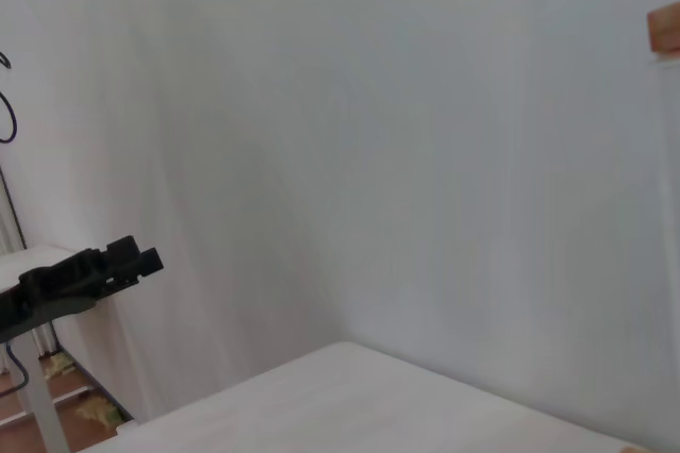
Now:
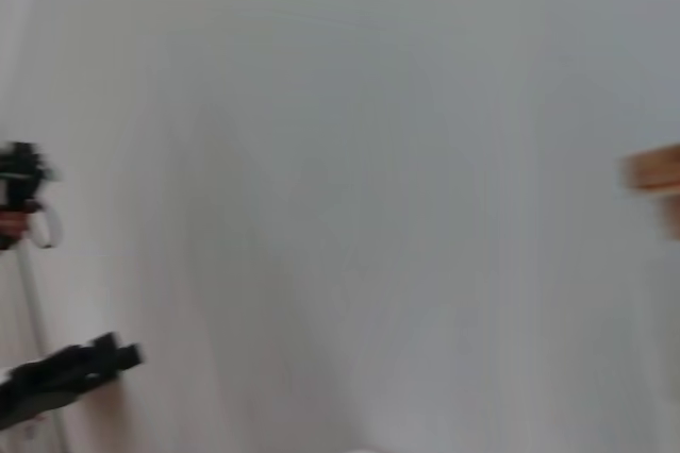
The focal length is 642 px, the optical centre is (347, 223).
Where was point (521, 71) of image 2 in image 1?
out of view
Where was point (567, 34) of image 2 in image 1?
out of view
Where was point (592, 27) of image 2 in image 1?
out of view
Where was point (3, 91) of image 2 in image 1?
out of view
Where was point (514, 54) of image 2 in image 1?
out of view
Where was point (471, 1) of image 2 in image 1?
out of view
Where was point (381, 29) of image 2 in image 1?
out of view
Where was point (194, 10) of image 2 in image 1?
out of view
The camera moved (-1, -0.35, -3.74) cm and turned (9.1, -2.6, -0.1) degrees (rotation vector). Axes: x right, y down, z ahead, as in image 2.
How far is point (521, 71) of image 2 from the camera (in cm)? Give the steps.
Match in image 1: out of view, so can't triangulate
Depth ≈ 41.3 cm
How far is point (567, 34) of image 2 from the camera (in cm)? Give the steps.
Match in image 1: out of view, so can't triangulate
Depth ≈ 38.7 cm
